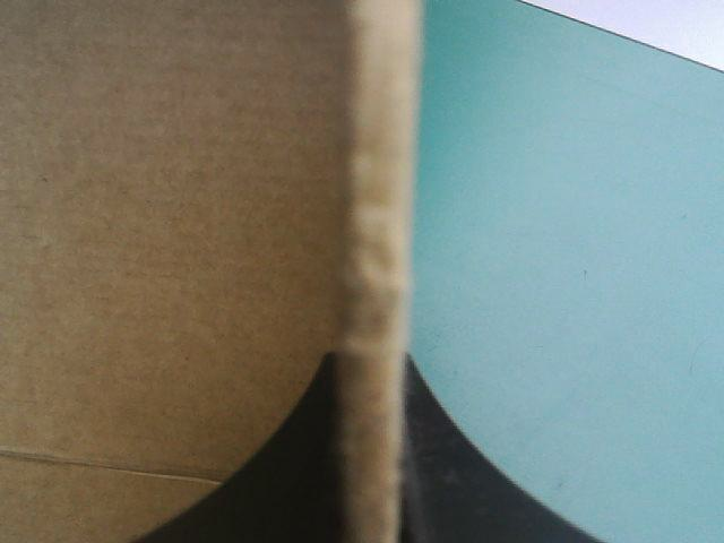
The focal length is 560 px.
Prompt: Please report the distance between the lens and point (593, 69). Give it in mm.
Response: 476 mm

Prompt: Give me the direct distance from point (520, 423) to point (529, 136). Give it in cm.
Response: 22.6 cm

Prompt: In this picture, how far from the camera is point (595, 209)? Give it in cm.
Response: 42.7 cm

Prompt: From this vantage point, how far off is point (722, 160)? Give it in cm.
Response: 43.0 cm

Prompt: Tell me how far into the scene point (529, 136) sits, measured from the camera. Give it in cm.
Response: 45.8 cm

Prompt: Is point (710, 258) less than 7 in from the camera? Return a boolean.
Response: False

